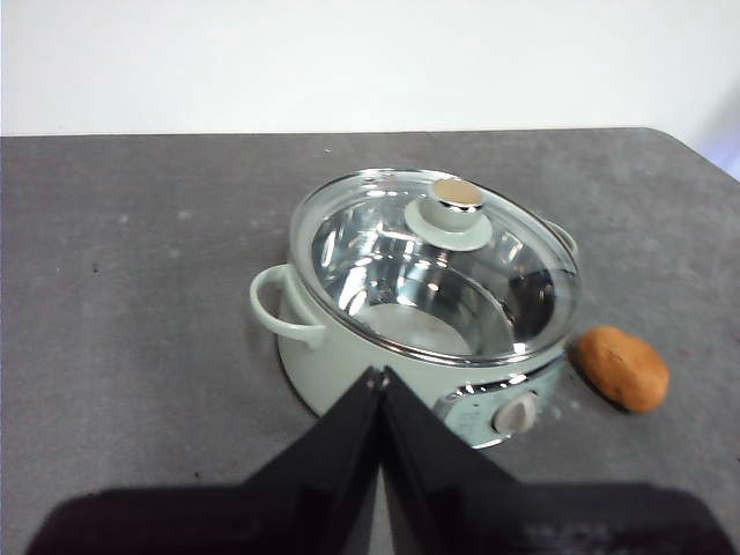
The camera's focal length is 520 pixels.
If this photo were printed on thin paper and viewed through the back against a light, would the lid appear to the left or right of the orange-brown oval potato?
right

The orange-brown oval potato would vanish from the frame earliest under a pan in which direction, left or right?
left

On a crowded shelf, which would be easier to squeeze into a gap, the lid or the orange-brown oval potato?
the orange-brown oval potato

